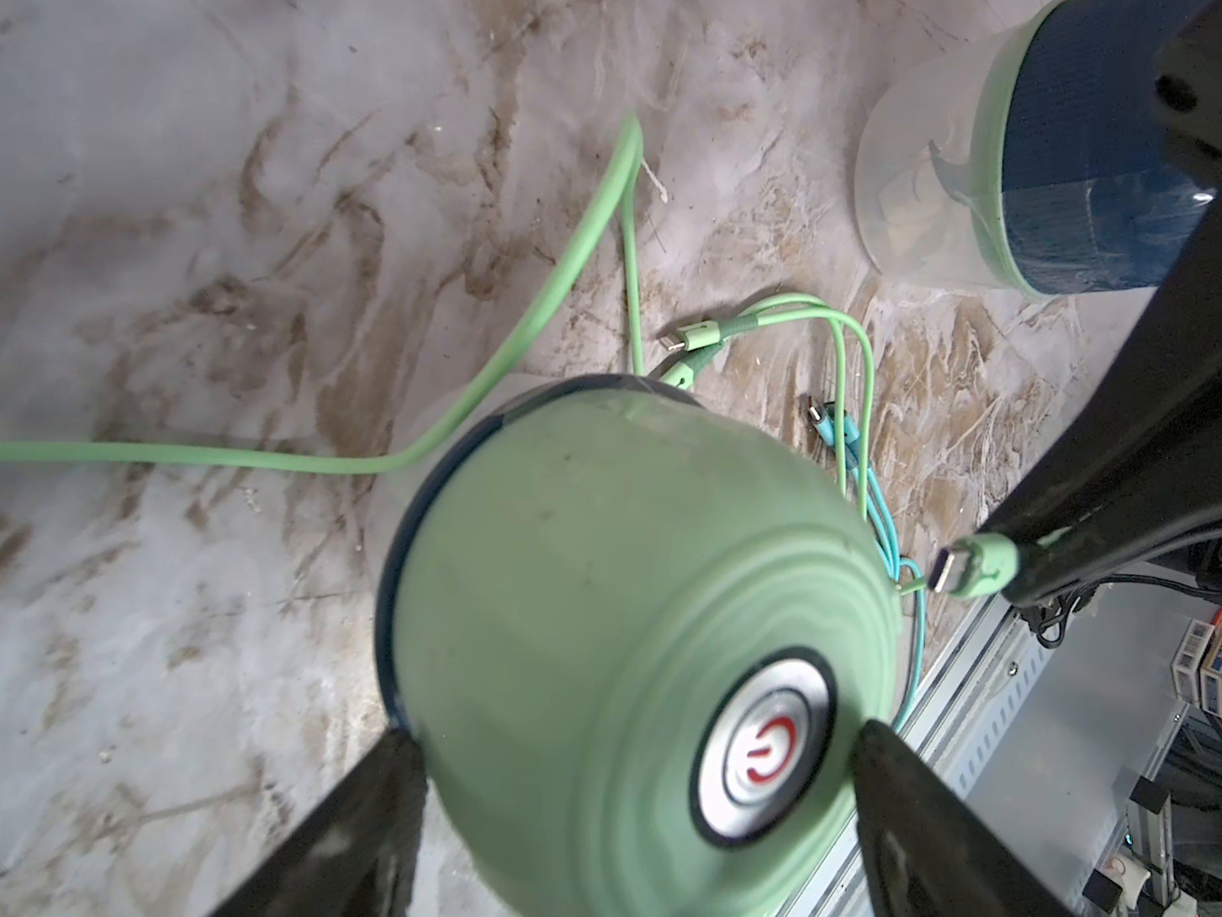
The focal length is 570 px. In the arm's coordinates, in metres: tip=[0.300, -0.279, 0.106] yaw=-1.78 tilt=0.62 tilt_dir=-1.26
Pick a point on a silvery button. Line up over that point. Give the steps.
Silvery button: at (761, 750)
Going straight down, the gripper lands at: (638, 752)
Error right in the image ≈ 0.007 m
Error up in the image ≈ 0.013 m
Image right, in the arm's axes = (cos(yaw), sin(yaw)) = (cos(-1.78), sin(-1.78)) = (-0.208, -0.978)
Image up, in the arm's axes = (-sin(yaw), cos(yaw)) = (0.978, -0.208)
Move = error right × image right + error up × image up = 0.007 × (-0.208, -0.978) + 0.013 × (0.978, -0.208) = (0.011, -0.010) m
Target = tip + move = (0.300, -0.279) + (0.011, -0.010) = (0.311, -0.289) m
Length of the move = √(0.011² + (-0.010)²) = 0.015 m
Lined up to begin with (within 0.02 m)? 0.015 < 0.02, so yes
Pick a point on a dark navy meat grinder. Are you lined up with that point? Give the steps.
Dark navy meat grinder: at (1080, 144)
Going straight down, the gripper lands at: (638, 752)
Error right in the image ≈ 0.154 m
Error up in the image ≈ 0.113 m
Image right, in the arm's axes = (cos(yaw), sin(yaw)) = (cos(-1.78), sin(-1.78)) = (-0.208, -0.978)
Image up, in the arm's axes = (-sin(yaw), cos(yaw)) = (0.978, -0.208)
Move = error right × image right + error up × image up = 0.154 × (-0.208, -0.978) + 0.113 × (0.978, -0.208) = (0.078, -0.174) m
Target = tip + move = (0.300, -0.279) + (0.078, -0.174) = (0.378, -0.453) m
Length of the move = √(0.078² + (-0.174)²) = 0.191 m
Lined up (within 0.02 m)? 0.191 ≥ 0.02, so no
